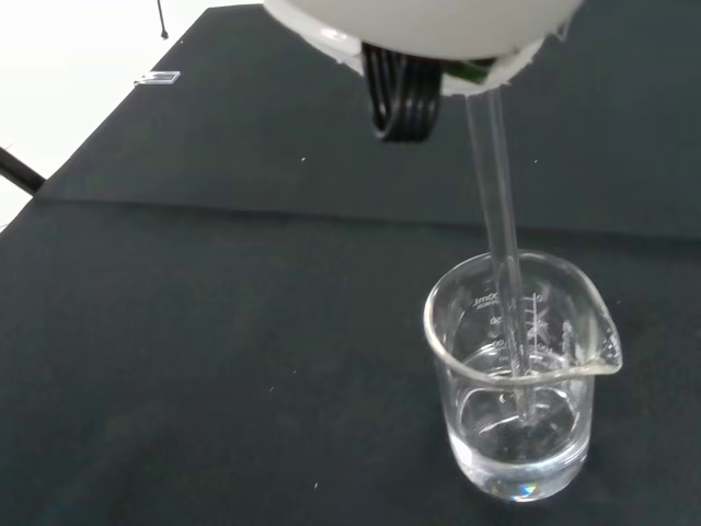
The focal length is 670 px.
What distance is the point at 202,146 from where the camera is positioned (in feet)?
1.878

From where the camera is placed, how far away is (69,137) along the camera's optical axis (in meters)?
2.058

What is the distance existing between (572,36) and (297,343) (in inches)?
14.80

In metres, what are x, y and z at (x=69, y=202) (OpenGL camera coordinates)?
(-0.232, 0.051, -0.551)

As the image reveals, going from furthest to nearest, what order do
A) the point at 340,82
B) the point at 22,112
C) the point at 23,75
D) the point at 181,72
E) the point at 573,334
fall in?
the point at 23,75
the point at 22,112
the point at 181,72
the point at 340,82
the point at 573,334

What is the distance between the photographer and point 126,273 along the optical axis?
1.555 ft

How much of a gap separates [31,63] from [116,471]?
252.0 cm

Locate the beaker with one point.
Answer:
(524,385)

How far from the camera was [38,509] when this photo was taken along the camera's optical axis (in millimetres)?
354

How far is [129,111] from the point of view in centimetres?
64.0

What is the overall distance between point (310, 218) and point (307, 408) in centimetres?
15.8

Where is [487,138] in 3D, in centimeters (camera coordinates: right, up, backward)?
(9.9, 9.3, -49.5)

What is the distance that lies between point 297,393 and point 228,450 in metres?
0.047

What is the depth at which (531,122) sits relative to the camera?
50.7 centimetres

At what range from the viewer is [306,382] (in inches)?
14.84

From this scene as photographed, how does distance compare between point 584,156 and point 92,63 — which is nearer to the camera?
point 584,156

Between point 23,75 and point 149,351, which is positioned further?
point 23,75

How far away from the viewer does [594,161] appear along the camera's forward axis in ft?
1.513
